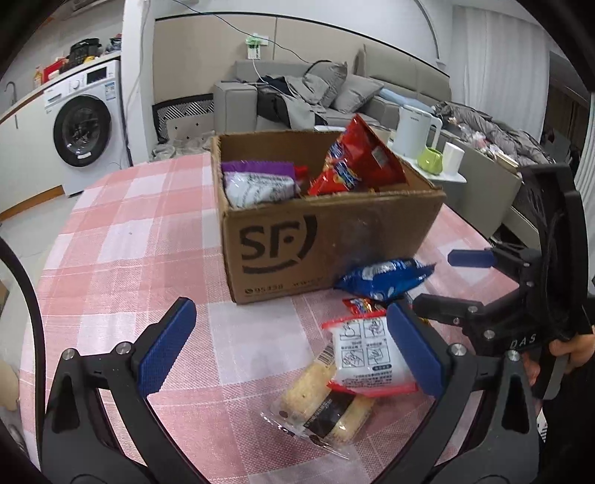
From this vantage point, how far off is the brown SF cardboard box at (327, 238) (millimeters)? 199 mm.
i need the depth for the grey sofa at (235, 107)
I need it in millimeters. 1393 mm.
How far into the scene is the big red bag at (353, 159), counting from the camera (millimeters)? 238 mm.
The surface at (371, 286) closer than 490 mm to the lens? Yep.
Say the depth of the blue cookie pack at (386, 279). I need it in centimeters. 19.6 cm.
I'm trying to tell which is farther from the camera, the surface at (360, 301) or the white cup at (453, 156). The white cup at (453, 156).
